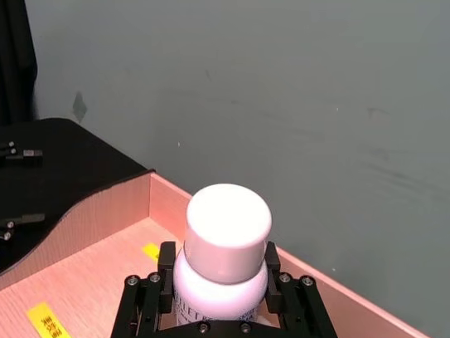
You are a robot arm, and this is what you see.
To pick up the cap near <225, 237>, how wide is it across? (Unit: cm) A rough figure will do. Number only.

3

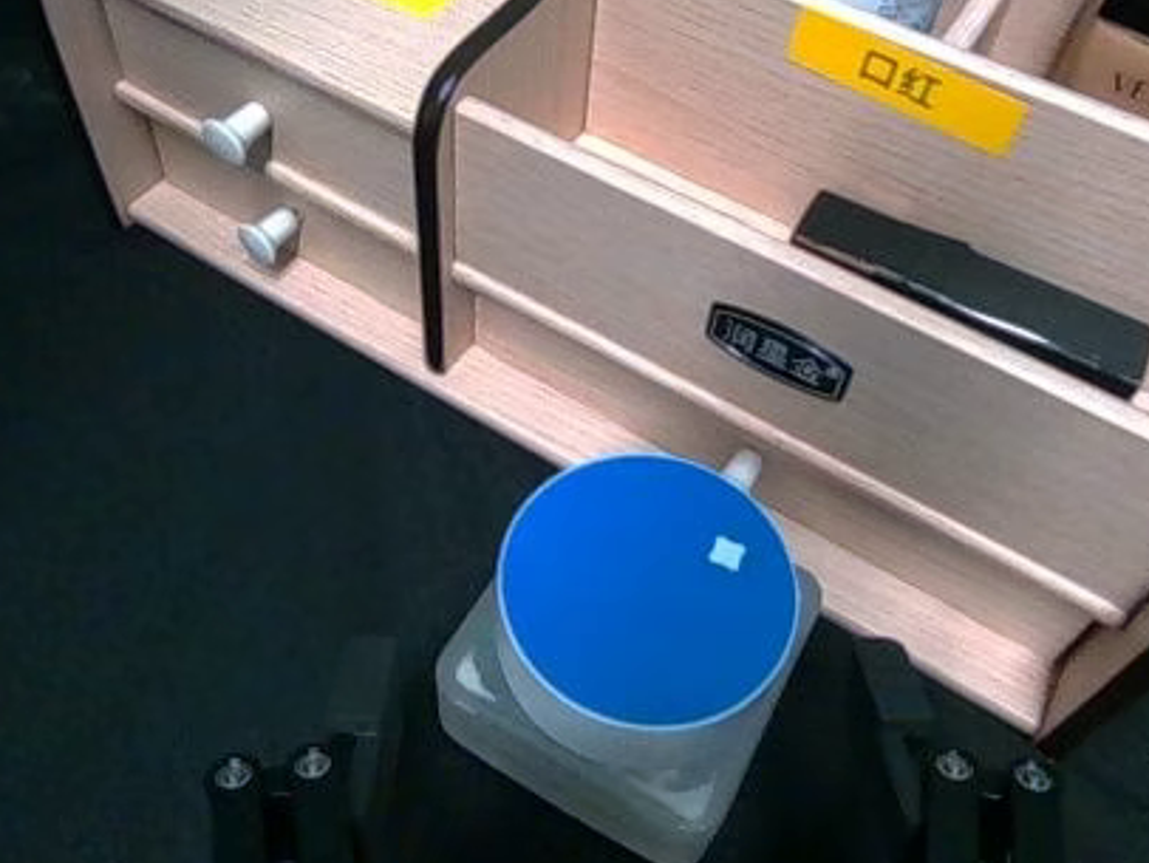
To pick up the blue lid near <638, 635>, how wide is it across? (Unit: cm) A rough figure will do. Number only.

5

